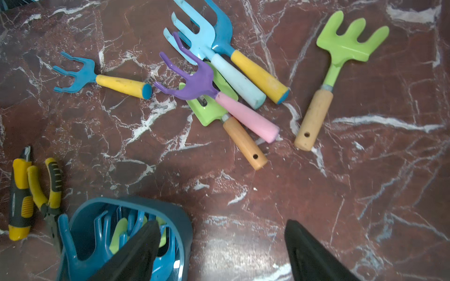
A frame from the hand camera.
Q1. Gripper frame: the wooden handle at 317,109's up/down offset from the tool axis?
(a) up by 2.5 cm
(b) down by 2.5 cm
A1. a

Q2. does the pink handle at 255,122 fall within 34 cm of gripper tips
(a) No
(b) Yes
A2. b

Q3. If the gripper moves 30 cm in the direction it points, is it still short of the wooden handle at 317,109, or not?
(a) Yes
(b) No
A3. b

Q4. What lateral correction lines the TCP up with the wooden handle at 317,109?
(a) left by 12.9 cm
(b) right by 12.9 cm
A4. b

